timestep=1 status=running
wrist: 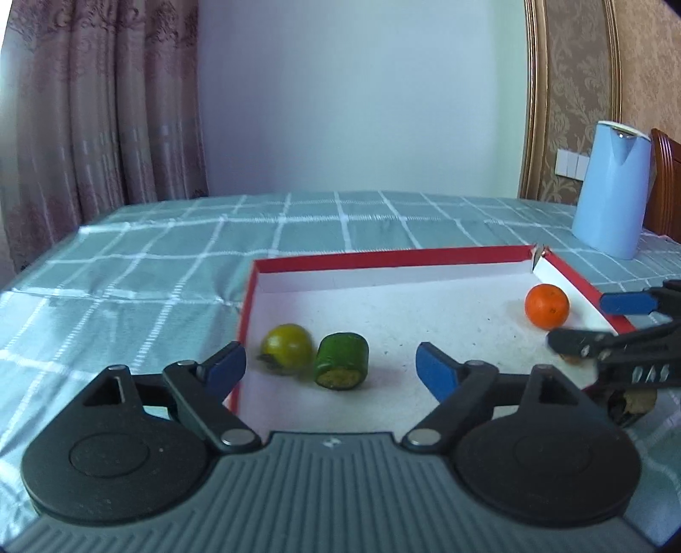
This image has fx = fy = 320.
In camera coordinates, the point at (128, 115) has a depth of 0.74 m.
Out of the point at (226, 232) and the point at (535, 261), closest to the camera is the point at (535, 261).
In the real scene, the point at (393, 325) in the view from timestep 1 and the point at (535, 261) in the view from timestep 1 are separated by 0.21 m, point to point.
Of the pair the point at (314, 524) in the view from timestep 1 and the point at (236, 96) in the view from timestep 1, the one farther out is the point at (236, 96) in the view from timestep 1.
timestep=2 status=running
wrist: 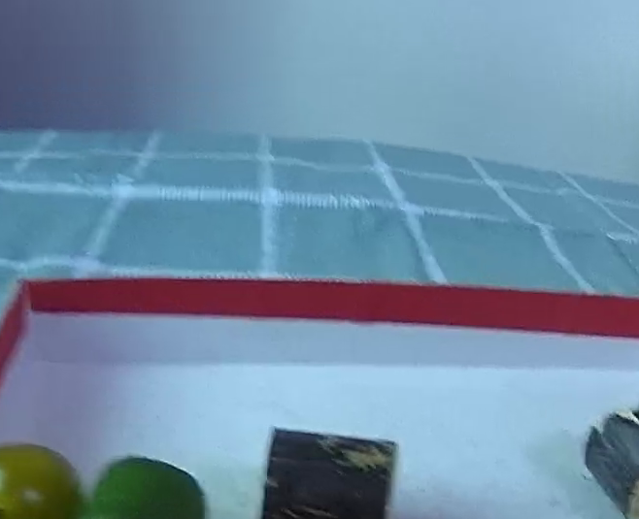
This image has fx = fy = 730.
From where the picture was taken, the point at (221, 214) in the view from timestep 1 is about 0.50 m away.
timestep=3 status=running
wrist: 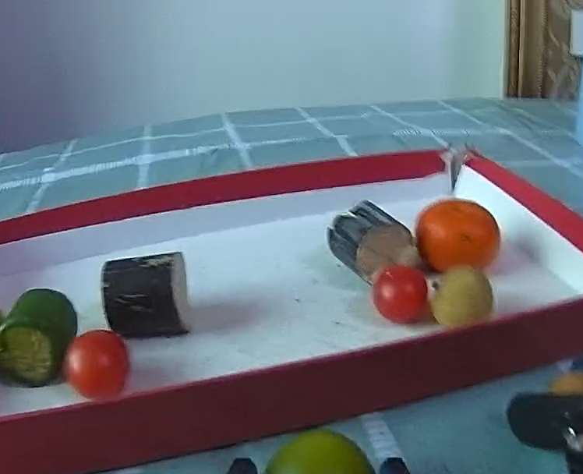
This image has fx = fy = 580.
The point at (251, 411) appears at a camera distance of 0.19 m.
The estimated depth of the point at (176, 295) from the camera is 0.25 m.
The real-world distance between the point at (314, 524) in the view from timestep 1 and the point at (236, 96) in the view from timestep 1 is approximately 1.30 m.
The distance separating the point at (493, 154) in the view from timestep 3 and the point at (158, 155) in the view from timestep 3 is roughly 0.30 m.
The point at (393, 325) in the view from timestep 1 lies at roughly 0.25 m from the camera.
